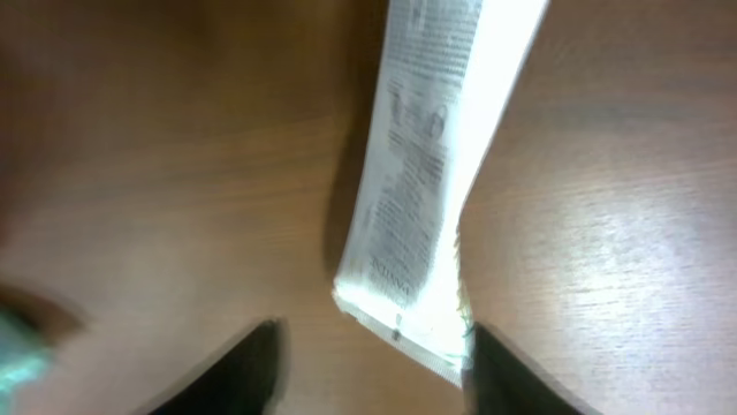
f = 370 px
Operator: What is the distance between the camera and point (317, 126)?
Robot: Around 15.1 cm
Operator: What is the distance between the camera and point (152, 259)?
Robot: Around 19.5 cm
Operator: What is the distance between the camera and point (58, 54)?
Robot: Around 15.5 cm
